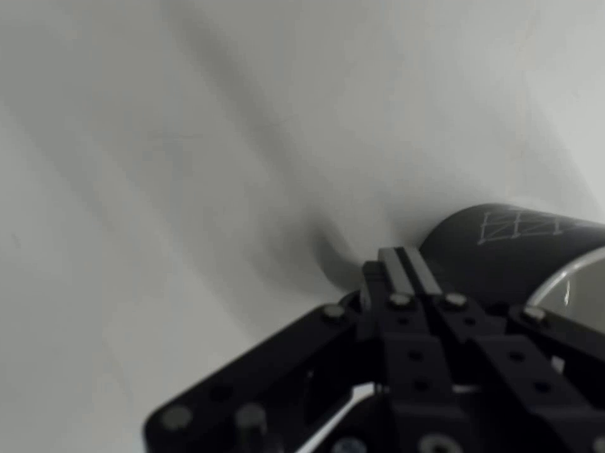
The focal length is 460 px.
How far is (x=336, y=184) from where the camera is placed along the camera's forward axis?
0.221 metres

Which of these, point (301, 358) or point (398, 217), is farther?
point (398, 217)

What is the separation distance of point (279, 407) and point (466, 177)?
0.534 feet

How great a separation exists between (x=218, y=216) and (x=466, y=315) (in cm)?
13.3

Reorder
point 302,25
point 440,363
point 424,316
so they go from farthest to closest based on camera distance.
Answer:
point 302,25
point 424,316
point 440,363

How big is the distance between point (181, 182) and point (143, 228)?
1.13 inches

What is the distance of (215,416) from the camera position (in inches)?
3.34

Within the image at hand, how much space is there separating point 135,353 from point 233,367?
15.2 cm

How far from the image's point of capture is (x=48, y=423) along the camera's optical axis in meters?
0.235

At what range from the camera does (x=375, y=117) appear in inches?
8.51

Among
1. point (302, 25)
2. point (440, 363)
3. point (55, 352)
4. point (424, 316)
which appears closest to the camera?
point (440, 363)

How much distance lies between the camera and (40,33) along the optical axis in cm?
20.9

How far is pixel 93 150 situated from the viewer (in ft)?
0.711

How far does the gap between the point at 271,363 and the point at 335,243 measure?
12.9 cm

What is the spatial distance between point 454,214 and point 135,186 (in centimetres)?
15.2

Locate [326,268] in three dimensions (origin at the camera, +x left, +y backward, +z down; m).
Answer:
(-0.012, -0.226, 0.021)

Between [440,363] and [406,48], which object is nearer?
[440,363]

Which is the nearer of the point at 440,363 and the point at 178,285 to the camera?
the point at 440,363

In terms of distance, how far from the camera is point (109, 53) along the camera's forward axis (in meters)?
0.211

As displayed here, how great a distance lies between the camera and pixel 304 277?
0.227m

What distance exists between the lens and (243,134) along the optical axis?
0.711 feet

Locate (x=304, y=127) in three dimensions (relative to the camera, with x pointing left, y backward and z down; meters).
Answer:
(-0.001, -0.216, -0.047)

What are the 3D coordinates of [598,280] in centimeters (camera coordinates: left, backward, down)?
(-14.1, -21.6, 2.6)
